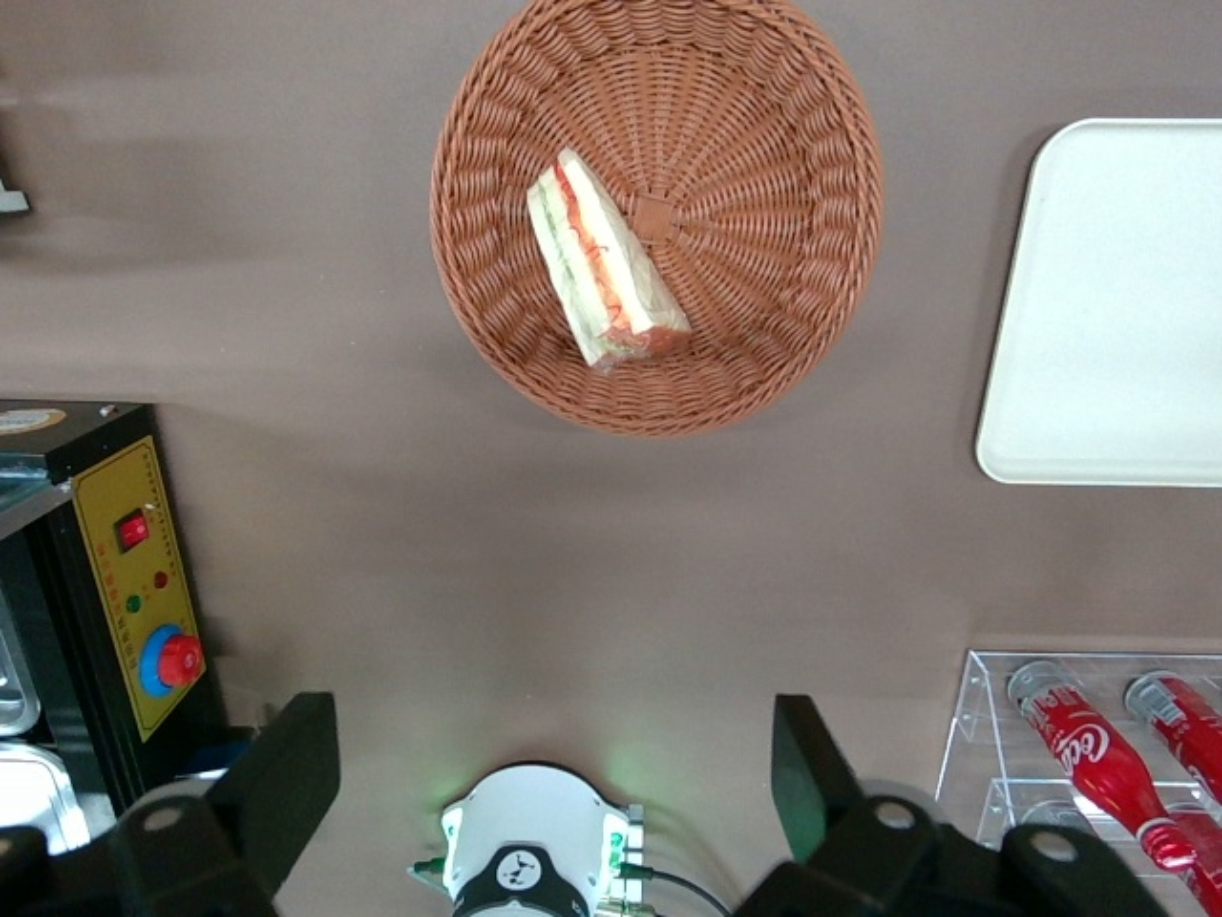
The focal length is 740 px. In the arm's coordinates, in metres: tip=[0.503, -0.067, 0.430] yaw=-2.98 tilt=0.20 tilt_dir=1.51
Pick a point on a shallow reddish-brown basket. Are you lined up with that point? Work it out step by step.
Shallow reddish-brown basket: at (718, 115)
Where the gripper would land: (619, 339)
Offset right in the picture ≈ 0.068 m
Offset up in the picture ≈ 0.153 m
Picture right, in the arm's axes = (cos(yaw), sin(yaw)) = (cos(-2.98), sin(-2.98)) = (-0.987, -0.161)
Picture up, in the arm's axes = (-sin(yaw), cos(yaw)) = (0.161, -0.987)
Move = offset right × picture right + offset up × picture up = 0.068 × (-0.987, -0.161) + 0.153 × (0.161, -0.987) = (-0.042, -0.162) m
New position = tip + move = (0.503, -0.067) + (-0.042, -0.162) = (0.461, -0.229) m
Distance to move = √((-0.042)² + (-0.162)²) = 0.167 m
Lined up (within 0.02 m)? 0.167 ≥ 0.02, so no
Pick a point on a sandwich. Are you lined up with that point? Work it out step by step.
Sandwich: at (621, 310)
Where the gripper would land: (619, 339)
Offset right in the picture ≈ 0.004 m
Offset up in the picture ≈ 0.040 m
Picture right, in the arm's axes = (cos(yaw), sin(yaw)) = (cos(-2.98), sin(-2.98)) = (-0.987, -0.161)
Picture up, in the arm's axes = (-sin(yaw), cos(yaw)) = (0.161, -0.987)
Move = offset right × picture right + offset up × picture up = 0.004 × (-0.987, -0.161) + 0.040 × (0.161, -0.987) = (0.002, -0.040) m
New position = tip + move = (0.503, -0.067) + (0.002, -0.040) = (0.505, -0.107) m
Distance to move = √(0.002² + (-0.040)²) = 0.040 m
Lined up (within 0.02 m)? 0.040 ≥ 0.02, so no
